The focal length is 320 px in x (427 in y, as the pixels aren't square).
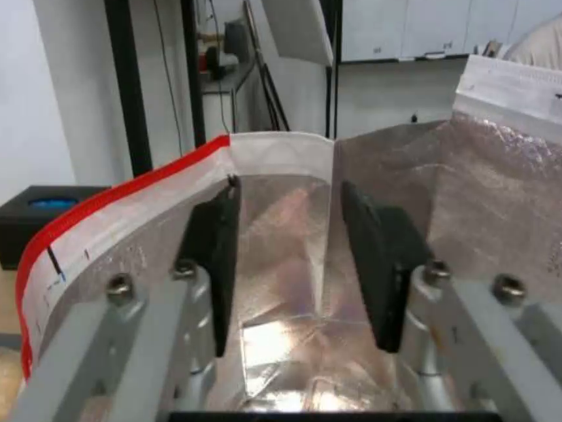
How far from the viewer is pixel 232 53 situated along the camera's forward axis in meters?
2.234

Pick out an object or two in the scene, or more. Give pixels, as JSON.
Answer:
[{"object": "black tissue box", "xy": [34, 224]}]

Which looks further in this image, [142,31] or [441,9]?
[441,9]

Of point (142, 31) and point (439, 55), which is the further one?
point (439, 55)

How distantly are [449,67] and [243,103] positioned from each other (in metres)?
1.722

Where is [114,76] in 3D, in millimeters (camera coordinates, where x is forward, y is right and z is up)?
(843, -457, 278)

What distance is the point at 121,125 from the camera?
0.889 metres

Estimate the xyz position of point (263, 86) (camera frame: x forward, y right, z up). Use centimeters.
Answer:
(260.3, -14.5, 77.7)

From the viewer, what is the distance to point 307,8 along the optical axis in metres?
1.446

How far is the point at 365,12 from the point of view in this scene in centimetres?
236.9

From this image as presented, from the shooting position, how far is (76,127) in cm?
72.1

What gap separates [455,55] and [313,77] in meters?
1.084

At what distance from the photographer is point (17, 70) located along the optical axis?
2.090 feet

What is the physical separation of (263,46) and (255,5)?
241 mm

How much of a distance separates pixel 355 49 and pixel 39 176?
224.4 cm

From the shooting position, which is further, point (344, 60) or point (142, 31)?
point (344, 60)

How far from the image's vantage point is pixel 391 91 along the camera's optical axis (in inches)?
105.20

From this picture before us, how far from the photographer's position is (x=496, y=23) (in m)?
2.358
